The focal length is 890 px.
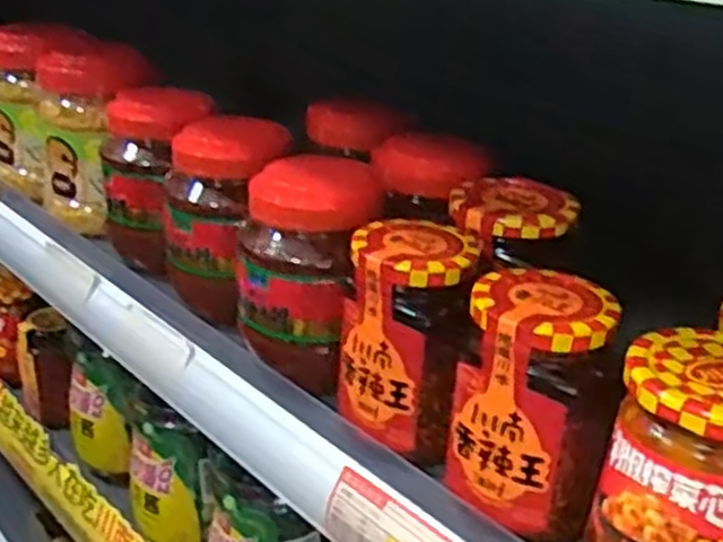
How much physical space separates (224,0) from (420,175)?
9.49 inches

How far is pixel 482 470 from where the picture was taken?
37.7cm

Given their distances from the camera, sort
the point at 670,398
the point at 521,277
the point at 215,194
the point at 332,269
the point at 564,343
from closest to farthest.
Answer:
the point at 670,398 → the point at 564,343 → the point at 521,277 → the point at 332,269 → the point at 215,194

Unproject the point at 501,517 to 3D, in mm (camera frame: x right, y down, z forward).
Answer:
(59, 105, 379)

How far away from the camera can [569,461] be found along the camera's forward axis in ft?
1.179

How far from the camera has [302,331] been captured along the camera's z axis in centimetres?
47.0

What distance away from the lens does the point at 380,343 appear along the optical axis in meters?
0.406

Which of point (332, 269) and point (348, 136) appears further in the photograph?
point (348, 136)

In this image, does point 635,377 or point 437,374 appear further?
point 437,374

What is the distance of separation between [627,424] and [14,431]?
0.676 m

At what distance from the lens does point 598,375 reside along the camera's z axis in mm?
353

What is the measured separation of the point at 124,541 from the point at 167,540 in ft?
0.162

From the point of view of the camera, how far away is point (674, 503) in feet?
1.024

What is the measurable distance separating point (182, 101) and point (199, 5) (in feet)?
0.341

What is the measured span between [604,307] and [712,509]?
8.8 centimetres

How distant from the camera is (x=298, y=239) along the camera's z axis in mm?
458

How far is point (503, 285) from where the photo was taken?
1.227 feet

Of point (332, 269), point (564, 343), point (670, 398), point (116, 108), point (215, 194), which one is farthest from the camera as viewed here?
point (116, 108)

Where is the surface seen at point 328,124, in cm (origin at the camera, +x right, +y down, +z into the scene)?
(-2.2, -9.8, 59.3)

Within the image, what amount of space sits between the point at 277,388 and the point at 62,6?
0.379 meters

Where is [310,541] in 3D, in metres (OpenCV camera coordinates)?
(-0.033, 0.173, 0.566)

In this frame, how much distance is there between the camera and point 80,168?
0.648m

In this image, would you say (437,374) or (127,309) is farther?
(127,309)
